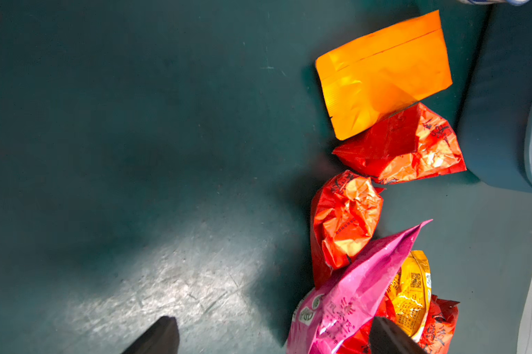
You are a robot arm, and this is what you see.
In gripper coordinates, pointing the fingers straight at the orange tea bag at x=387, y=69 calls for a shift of 7.9 cm right and 9.3 cm up.
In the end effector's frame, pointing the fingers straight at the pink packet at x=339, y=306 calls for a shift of 4.0 cm right and 3.5 cm down.
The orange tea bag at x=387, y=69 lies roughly 17.4 cm from the fingertips.
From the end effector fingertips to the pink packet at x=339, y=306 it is 6.7 cm.
